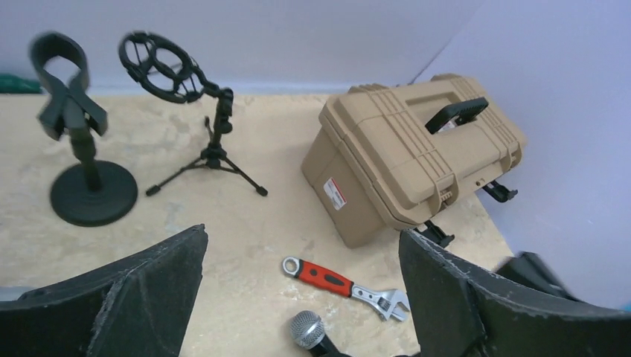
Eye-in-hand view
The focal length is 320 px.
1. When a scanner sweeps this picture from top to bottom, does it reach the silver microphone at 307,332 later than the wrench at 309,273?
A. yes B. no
A. yes
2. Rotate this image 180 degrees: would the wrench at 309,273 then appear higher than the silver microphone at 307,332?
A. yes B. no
B. no
